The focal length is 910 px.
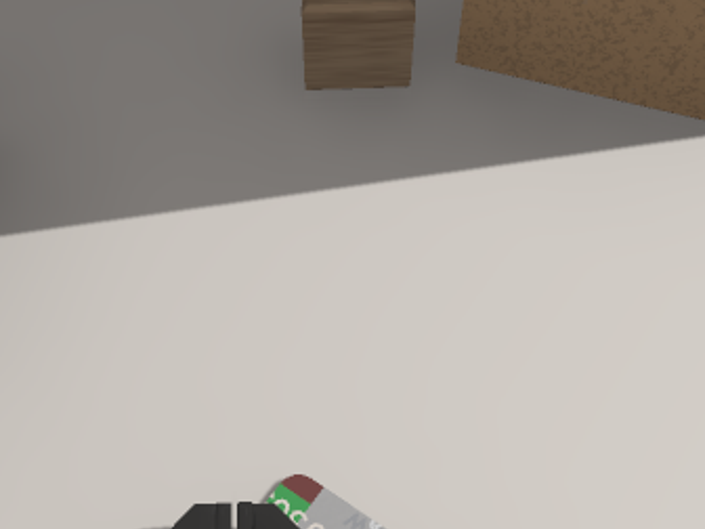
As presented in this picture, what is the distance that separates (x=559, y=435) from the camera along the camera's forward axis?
0.143 meters

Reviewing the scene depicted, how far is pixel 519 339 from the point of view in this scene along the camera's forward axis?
0.153m

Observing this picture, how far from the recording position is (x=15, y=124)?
0.182 m

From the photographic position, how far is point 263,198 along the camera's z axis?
0.559ft

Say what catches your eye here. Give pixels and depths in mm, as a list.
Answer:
- cube (357,15): 172 mm

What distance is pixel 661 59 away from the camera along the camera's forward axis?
174 millimetres

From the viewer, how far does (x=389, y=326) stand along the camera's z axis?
6.06 inches

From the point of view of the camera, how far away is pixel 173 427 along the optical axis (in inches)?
5.59

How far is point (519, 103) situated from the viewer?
0.186m
